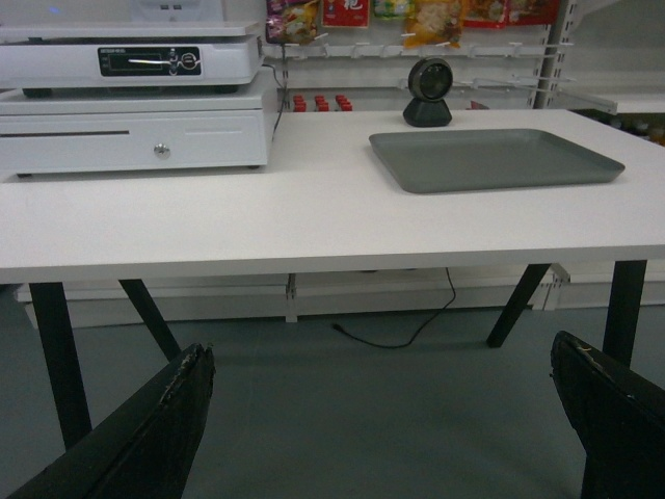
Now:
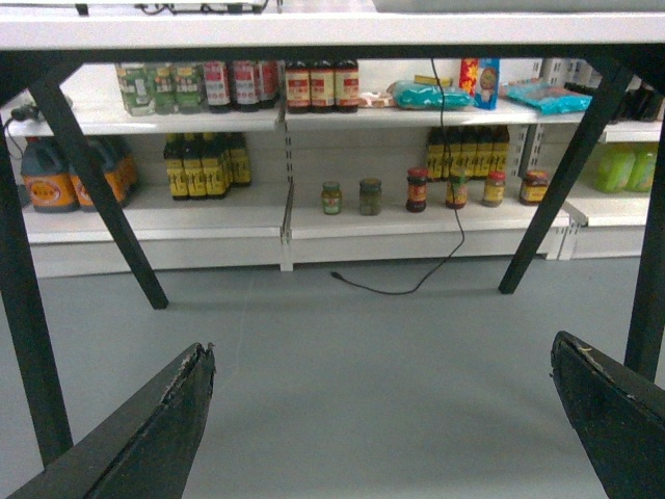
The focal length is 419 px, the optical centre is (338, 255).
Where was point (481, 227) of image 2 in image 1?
[471, 284]
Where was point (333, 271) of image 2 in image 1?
[334, 323]
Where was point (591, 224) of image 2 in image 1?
[573, 280]
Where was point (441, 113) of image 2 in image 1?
hidden
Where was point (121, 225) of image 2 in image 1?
[143, 298]
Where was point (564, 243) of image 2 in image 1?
[549, 296]
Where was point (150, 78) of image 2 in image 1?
hidden
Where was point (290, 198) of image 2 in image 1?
hidden
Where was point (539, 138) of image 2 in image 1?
hidden
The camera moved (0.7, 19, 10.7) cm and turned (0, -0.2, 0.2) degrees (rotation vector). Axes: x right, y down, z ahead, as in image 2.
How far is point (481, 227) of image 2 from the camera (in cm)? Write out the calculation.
In image 1: (471, 284)
Lens distortion: small
Corrected for the turn = (471, 284) rotated by (0, 0.2, -0.2) degrees = (473, 284)
Parallax in y = 284 - 227 = 57 px
Pixels from centre = 284 - 255 = 29 px
Depth = (focal length × move down - pixels from centre × move ahead) / parallax = (419 × 19 - 29 × 10.7) / 57 = (7961 - 310.3) / 57 = 7650.7 / 57 = 134.2 cm
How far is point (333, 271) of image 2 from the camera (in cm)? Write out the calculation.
In image 1: (334, 323)
Lens distortion: small
Corrected for the turn = (334, 323) rotated by (0, 0.2, -0.2) degrees = (336, 323)
Parallax in y = 323 - 271 = 52 px
Pixels from centre = 323 - 255 = 68 px
Depth = (focal length × move down - pixels from centre × move ahead) / parallax = (419 × 19 - 68 × 10.7) / 52 = (7961 - 727.6) / 52 = 7233.4 / 52 = 139.1 cm
